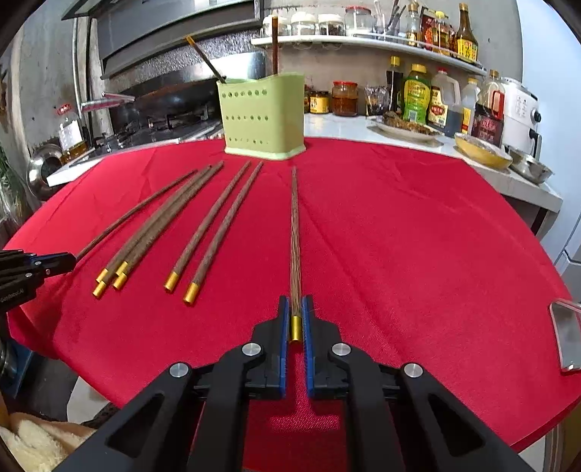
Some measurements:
For the surface at x=213, y=292 versus the surface at x=281, y=77, the deeper object is the surface at x=281, y=77.
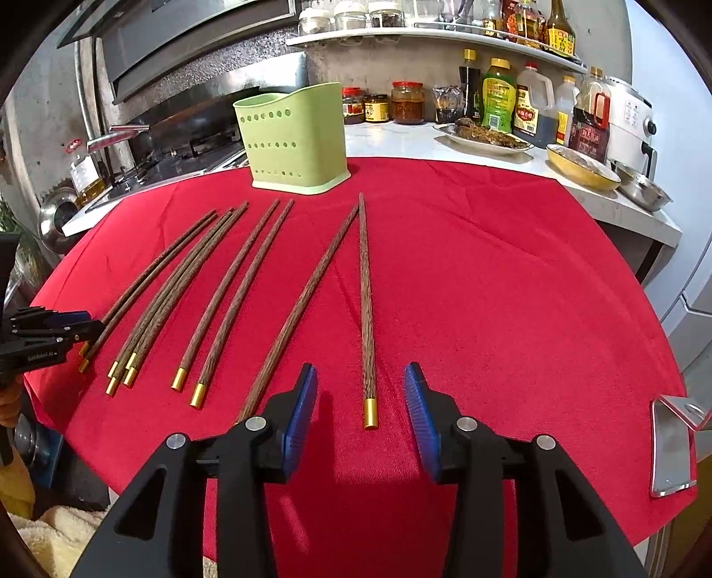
For the surface at x=292, y=360 versus the surface at x=228, y=299, the deeper object is the surface at x=228, y=299.
